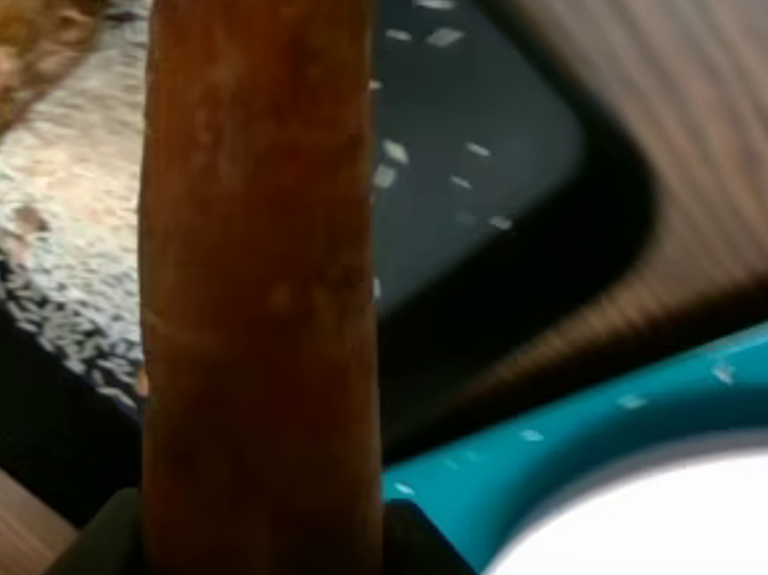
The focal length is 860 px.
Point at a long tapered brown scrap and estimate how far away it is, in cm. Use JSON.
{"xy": [259, 484], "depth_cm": 7.4}
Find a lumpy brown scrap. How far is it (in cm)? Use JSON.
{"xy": [3, 43], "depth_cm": 20.0}
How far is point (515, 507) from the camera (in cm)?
26.6
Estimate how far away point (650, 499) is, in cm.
24.4
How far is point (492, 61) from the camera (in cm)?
20.6
